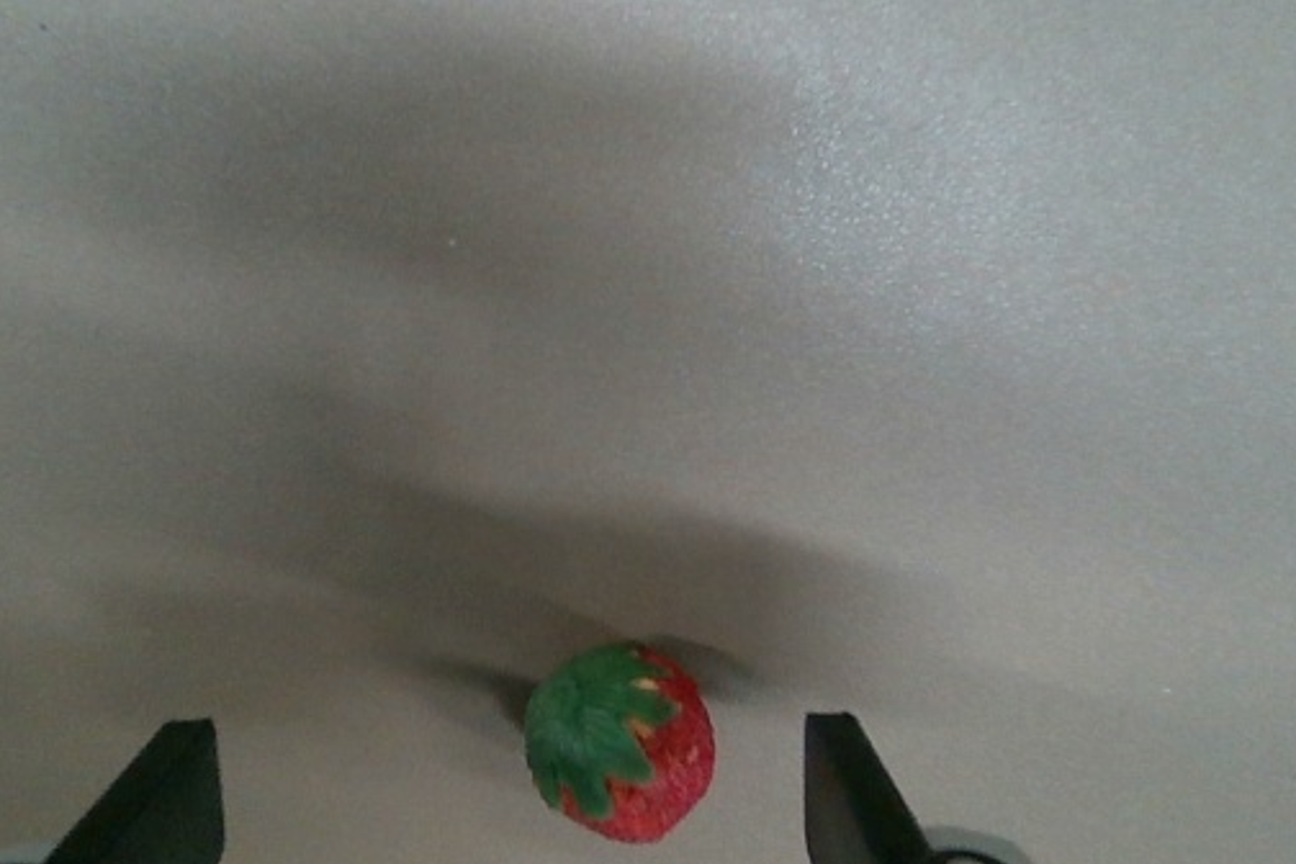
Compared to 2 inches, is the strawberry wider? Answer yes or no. no
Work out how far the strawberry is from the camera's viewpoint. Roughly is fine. approximately 6 inches
